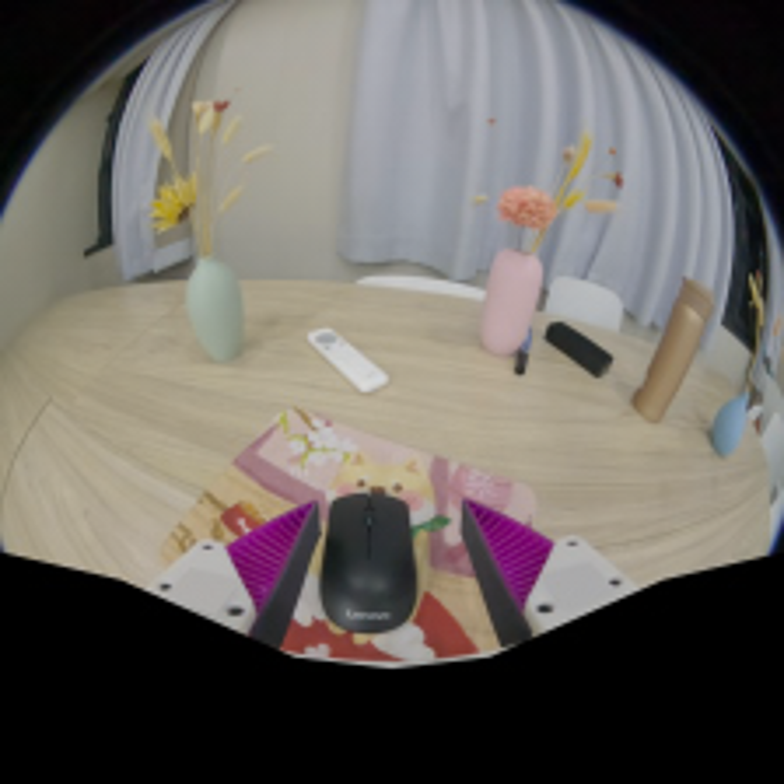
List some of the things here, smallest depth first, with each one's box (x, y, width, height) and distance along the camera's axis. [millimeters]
1. black computer mouse: [322, 494, 94, 140], 154 mm
2. yellow flower: [150, 175, 46, 59], 213 mm
3. colorful mouse pad: [161, 410, 375, 255], 259 mm
4. light green vase: [186, 256, 59, 108], 299 mm
5. pink vase: [480, 248, 62, 109], 359 mm
6. white remote control: [308, 329, 80, 63], 387 mm
7. black rectangular case: [546, 322, 66, 56], 437 mm
8. white chair: [357, 276, 129, 25], 644 mm
9. white chair: [542, 276, 81, 56], 862 mm

